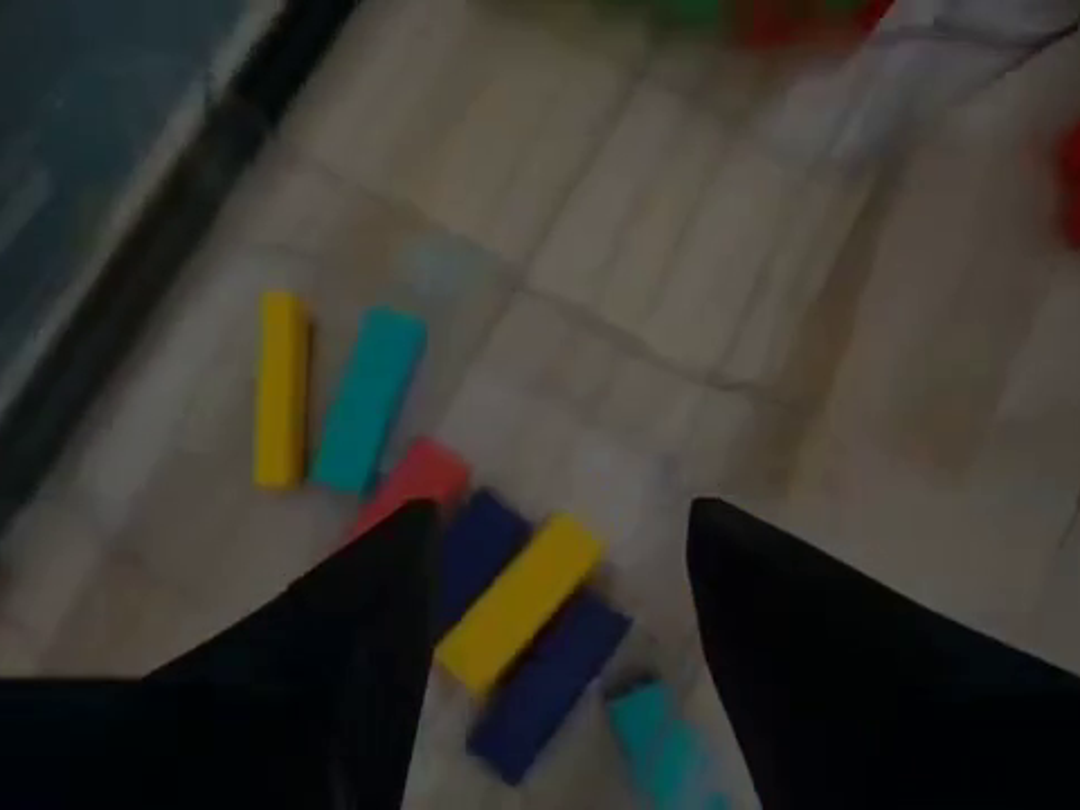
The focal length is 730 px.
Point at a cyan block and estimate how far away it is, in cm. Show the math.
Position in the image: (390, 345)
Edges: (334, 487), (402, 313)
Apparent size = √((402 - 334)² + (487 - 313)²) = 187 px
Real size ≈ 7.4 cm
Distance from the camera = focal length · real size / apparent size = 730 · 7.4 / 187 = 28.9 cm
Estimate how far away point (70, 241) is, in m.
0.294
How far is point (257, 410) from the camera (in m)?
0.303
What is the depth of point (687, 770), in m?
0.273
